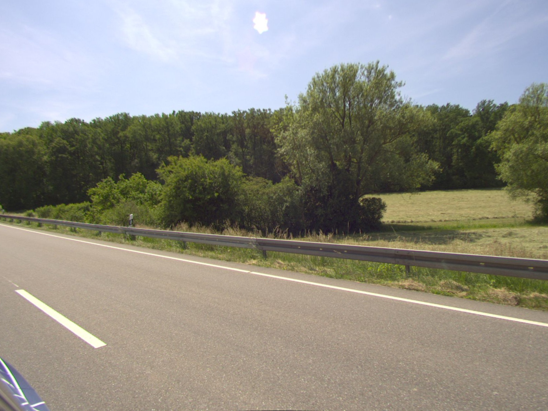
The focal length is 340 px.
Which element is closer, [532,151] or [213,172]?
[213,172]

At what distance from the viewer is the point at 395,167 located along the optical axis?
98.8ft

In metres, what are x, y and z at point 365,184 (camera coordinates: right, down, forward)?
(7.92, -1.77, 29.35)

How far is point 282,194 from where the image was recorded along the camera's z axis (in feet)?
93.5

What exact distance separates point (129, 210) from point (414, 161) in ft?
78.1

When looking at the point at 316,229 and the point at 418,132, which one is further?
the point at 316,229

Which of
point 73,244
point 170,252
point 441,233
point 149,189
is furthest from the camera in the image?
point 149,189

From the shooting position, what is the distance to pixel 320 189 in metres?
27.6

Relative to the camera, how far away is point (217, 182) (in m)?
25.9

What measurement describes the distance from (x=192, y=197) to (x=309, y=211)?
11.8 metres

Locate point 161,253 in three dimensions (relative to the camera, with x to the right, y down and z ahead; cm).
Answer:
(-376, 154, 1146)

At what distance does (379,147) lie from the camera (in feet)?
90.7

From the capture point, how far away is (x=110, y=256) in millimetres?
10900

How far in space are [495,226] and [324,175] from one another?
16.4 metres

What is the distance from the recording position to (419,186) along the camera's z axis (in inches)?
1236

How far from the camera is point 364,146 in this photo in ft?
94.9

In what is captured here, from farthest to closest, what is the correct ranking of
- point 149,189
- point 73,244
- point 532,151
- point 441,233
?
point 149,189 → point 532,151 → point 441,233 → point 73,244

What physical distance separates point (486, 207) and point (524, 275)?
175ft

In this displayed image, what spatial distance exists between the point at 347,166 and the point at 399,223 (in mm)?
9148

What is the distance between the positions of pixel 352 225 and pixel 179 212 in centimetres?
1479

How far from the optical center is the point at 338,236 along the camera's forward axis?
2845cm

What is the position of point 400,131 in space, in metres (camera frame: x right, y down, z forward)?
(9.78, -5.56, 26.13)
